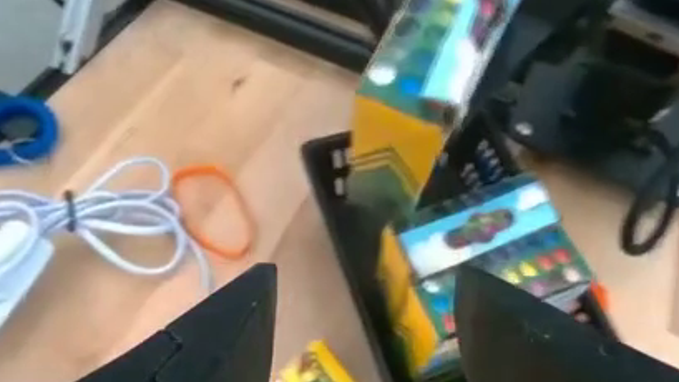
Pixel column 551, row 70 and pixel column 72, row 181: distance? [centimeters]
34.0cm
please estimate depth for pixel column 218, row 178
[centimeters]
34.7cm
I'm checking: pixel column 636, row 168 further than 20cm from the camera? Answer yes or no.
yes
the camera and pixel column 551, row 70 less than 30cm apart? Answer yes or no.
no
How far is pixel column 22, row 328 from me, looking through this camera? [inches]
11.1in
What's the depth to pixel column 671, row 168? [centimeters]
34.4cm
